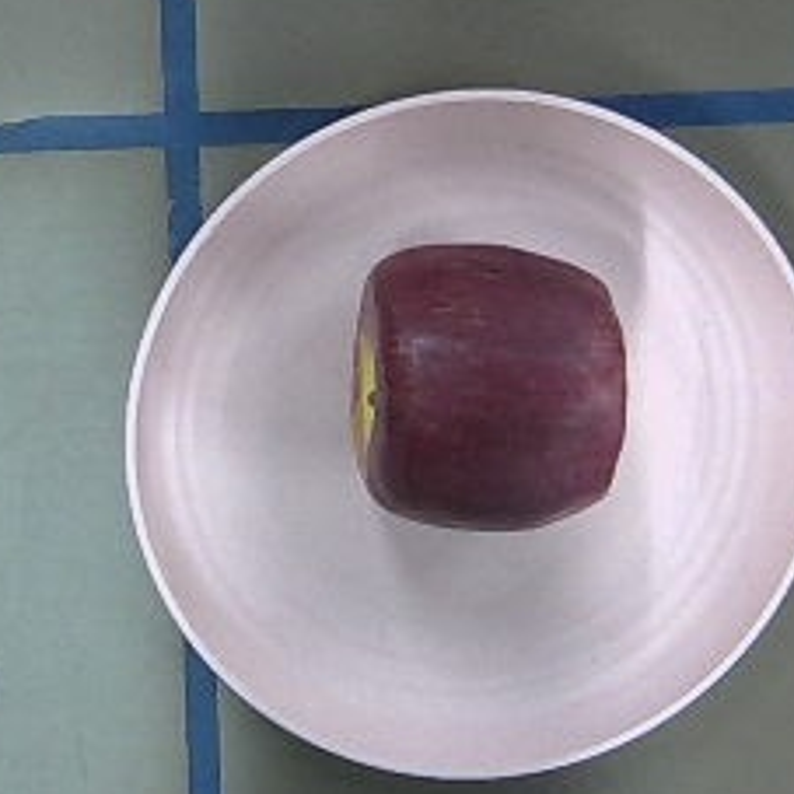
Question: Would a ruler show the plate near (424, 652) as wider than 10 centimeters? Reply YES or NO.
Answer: YES

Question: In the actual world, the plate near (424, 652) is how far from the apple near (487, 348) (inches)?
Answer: 5.0

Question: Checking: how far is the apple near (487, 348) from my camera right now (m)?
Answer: 0.398

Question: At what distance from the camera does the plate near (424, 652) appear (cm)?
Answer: 48.5

